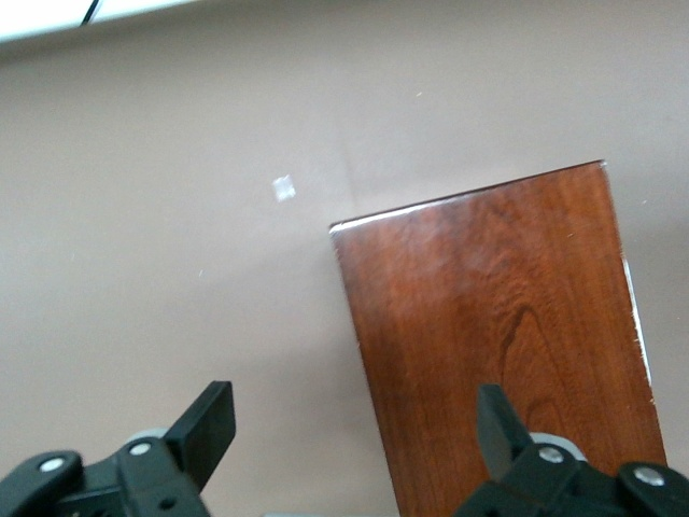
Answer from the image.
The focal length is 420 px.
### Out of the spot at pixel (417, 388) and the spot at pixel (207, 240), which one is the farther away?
the spot at pixel (207, 240)

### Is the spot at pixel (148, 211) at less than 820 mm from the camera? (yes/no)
yes

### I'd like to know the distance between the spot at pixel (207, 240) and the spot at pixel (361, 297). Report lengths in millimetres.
299 mm

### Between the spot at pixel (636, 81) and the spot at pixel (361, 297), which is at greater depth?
the spot at pixel (636, 81)

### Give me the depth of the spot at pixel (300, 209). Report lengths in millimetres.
582 mm

